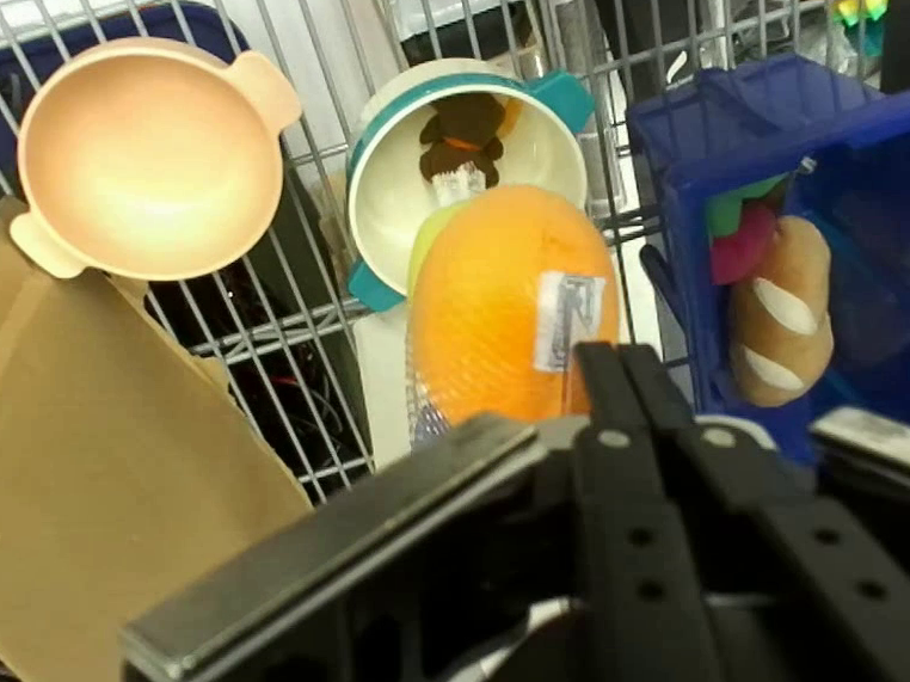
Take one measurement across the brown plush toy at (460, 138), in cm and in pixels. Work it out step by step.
Real span ≈ 4.3 cm
Endpoints: (420, 136), (500, 141)
Span in the image = √((500 - 420)² + (141 - 136)²) = 80 px
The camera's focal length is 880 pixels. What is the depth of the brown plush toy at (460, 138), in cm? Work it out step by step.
Depth = focal length × real span / span in the image = 880 × 4.3 / 80 = 47.3 cm
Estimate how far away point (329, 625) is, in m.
0.09
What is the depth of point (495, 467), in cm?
11.9
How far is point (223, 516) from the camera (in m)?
0.51
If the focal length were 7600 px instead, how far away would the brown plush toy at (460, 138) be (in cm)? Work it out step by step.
Depth = focal length × real span / span in the image = 7600 × 4.3 / 80 = 408.5 cm
